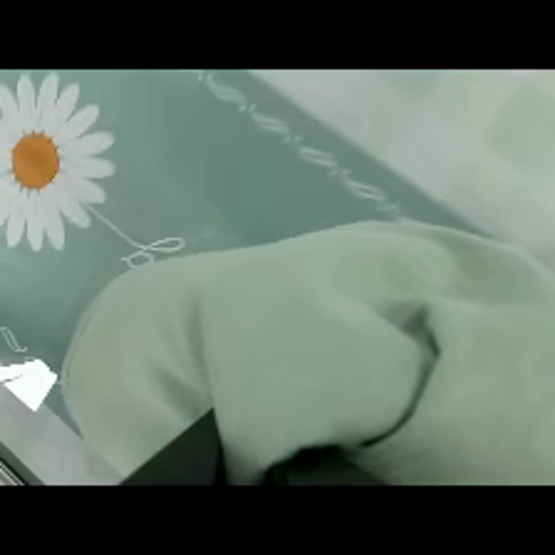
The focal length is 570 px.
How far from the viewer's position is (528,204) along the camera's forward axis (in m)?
0.303

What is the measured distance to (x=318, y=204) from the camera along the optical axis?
339mm

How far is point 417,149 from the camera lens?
0.319 meters

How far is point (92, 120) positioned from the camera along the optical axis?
0.386 m

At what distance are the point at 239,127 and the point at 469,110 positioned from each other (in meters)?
0.132

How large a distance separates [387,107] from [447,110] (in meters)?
0.032

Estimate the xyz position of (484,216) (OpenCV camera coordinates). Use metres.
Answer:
(0.133, -0.050, 0.310)

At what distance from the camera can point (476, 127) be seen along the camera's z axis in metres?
0.309

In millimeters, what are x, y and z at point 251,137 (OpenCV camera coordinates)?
(7, -106, 350)

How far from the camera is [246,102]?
350mm

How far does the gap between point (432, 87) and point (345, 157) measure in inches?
2.30

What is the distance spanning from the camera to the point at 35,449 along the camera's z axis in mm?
412

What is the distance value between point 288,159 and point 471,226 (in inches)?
4.42

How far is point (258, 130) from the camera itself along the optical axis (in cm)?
34.8

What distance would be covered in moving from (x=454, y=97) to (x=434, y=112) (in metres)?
0.012

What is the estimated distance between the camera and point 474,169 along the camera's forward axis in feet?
1.020

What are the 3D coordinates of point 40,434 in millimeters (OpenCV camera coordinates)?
(-144, 91, 411)

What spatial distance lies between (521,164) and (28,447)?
1.208 ft
